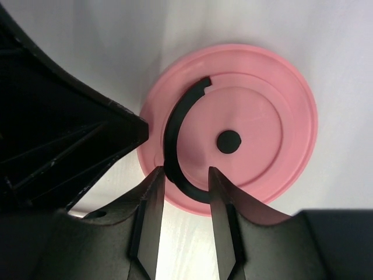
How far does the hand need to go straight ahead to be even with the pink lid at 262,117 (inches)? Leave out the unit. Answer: 1.2
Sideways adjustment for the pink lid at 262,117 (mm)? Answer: 52 to the right
